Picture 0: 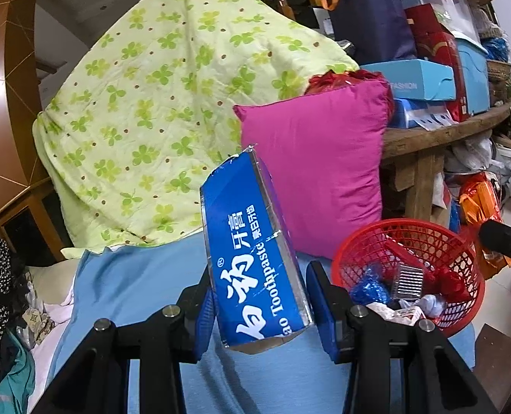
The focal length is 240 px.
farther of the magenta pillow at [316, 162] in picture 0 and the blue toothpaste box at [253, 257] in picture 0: magenta pillow
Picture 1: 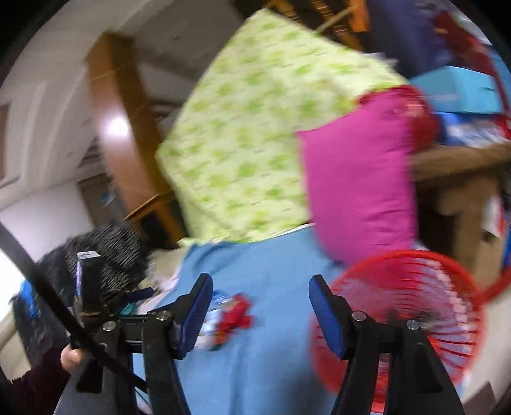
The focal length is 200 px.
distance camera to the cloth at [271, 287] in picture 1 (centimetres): 53
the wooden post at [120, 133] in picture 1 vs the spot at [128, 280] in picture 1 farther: wooden post at [120, 133] in picture 1
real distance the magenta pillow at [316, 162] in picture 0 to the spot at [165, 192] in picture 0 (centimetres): 78
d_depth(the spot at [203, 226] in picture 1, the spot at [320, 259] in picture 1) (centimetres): 75
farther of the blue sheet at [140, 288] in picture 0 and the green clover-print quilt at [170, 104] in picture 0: green clover-print quilt
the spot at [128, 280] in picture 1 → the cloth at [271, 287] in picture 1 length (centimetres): 82
